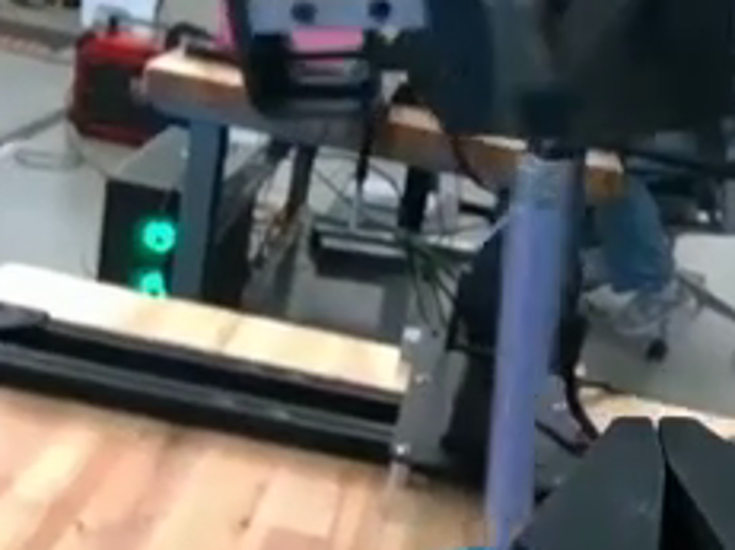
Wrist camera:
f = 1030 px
please estimate depth for the spot at pixel (545, 243)
Answer in mm. -> 194 mm
In this picture, how far from the camera is the spot at pixel (198, 36)? Answer in mm. -> 1831 mm
How far is the spot at pixel (198, 36) located from the spot at pixel (335, 513)? Answer in mm. -> 1330 mm
